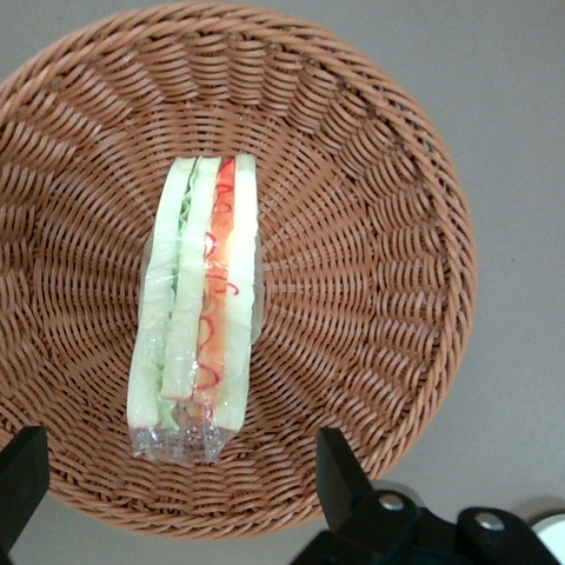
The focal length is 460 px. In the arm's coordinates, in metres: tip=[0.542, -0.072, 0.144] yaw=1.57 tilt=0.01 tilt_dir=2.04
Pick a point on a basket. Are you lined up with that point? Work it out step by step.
Basket: at (52, 177)
Where the gripper would land: (188, 417)
Gap right in the image ≈ -0.084 m
Gap up in the image ≈ 0.100 m
Image right, in the arm's axes = (cos(yaw), sin(yaw)) = (cos(1.57), sin(1.57)) = (0.001, 1.000)
Image up, in the arm's axes = (-sin(yaw), cos(yaw)) = (-1.000, 0.001)
Move = gap right × image right + gap up × image up = -0.084 × (0.001, 1.000) + 0.100 × (-1.000, 0.001) = (-0.100, -0.084) m
Target = tip + move = (0.542, -0.072) + (-0.100, -0.084) = (0.442, -0.156) m
Distance to move = √((-0.100)² + (-0.084)²) = 0.131 m
Lined up (within 0.02 m)? 0.131 ≥ 0.02, so no
